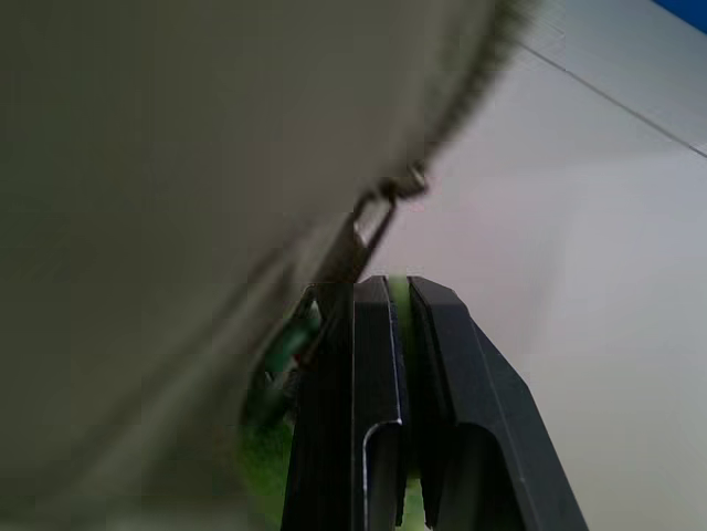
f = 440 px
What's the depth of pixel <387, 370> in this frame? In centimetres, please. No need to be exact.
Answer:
6cm
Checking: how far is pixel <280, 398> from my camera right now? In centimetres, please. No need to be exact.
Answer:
9cm
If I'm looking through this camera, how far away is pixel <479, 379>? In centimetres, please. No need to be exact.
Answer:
6cm
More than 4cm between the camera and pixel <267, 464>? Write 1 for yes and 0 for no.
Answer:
1
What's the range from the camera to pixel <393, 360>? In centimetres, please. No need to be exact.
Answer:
7cm
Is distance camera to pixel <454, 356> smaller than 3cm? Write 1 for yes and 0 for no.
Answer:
0
